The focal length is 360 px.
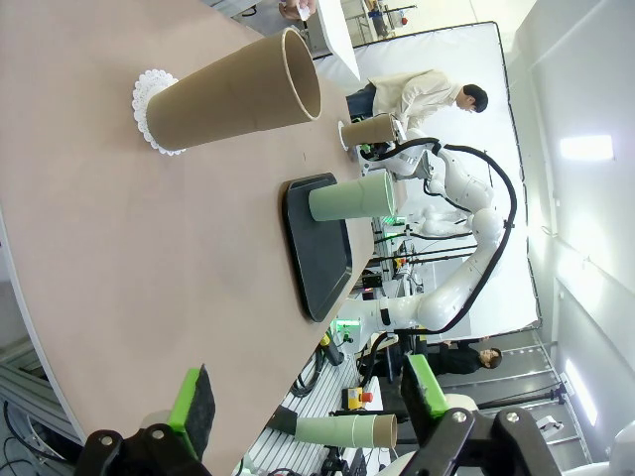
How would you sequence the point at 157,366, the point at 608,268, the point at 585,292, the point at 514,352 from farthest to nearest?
1. the point at 514,352
2. the point at 585,292
3. the point at 608,268
4. the point at 157,366

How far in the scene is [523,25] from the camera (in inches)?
123.44

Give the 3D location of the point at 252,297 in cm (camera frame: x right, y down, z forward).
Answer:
(-8.4, 7.4, 46.8)

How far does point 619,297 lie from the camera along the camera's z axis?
7.353ft

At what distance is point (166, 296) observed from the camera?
32.1 cm

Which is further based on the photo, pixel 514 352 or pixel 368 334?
pixel 514 352

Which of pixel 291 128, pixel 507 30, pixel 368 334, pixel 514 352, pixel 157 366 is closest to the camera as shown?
pixel 157 366

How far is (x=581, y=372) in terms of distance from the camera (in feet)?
9.625

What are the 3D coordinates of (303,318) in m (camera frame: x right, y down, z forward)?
(-0.022, 0.133, 0.614)

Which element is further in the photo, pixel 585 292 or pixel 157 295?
pixel 585 292

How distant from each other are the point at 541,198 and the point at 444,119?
1677 mm

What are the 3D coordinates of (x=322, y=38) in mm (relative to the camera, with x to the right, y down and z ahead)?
(29, -815, 1280)

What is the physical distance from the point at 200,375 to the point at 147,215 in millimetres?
234

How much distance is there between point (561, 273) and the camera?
3532 millimetres

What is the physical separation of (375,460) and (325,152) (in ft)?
3.981

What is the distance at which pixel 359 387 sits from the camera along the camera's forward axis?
4.473ft

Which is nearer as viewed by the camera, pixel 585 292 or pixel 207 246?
pixel 207 246

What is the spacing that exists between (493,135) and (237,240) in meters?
3.663

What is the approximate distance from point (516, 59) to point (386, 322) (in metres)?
3.854

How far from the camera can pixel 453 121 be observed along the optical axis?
10.997 ft

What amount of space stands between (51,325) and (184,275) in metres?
0.160

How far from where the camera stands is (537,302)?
139.49 inches

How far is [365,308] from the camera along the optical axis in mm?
1185
